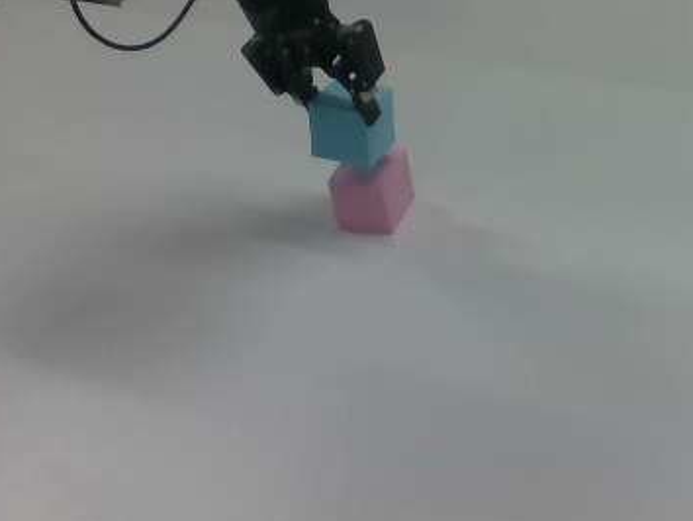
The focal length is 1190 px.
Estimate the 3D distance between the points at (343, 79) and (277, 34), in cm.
7.8
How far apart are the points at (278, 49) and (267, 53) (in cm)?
3.8
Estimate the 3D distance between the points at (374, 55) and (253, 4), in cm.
11.9
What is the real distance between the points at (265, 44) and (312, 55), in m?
0.057
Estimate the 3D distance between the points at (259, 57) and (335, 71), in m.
0.087
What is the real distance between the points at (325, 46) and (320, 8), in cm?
3.6
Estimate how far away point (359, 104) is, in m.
1.106
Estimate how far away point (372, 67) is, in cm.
108.9
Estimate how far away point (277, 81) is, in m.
1.132
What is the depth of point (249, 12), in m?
1.047
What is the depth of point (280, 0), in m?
1.033
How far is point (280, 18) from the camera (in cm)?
104.0
